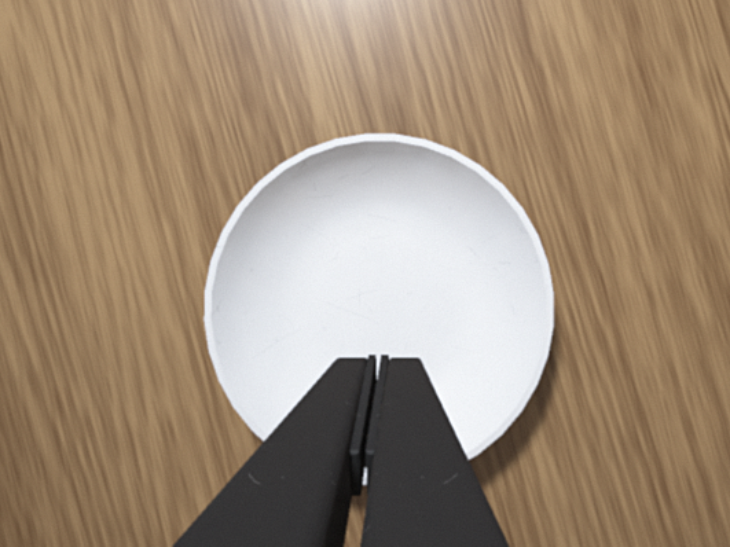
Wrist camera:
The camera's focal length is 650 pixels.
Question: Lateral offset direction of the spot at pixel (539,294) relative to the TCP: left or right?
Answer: right

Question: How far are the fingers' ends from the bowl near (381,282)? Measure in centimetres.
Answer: 19.1 centimetres

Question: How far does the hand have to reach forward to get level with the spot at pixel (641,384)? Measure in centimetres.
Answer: 17.1 centimetres

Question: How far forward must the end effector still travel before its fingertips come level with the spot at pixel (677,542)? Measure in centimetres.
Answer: 14.8 centimetres

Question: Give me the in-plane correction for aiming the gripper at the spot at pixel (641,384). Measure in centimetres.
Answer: 11.0 centimetres right, 10.1 centimetres down

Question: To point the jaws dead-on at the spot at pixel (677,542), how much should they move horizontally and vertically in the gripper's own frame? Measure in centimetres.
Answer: 12.6 centimetres right, 17.2 centimetres down

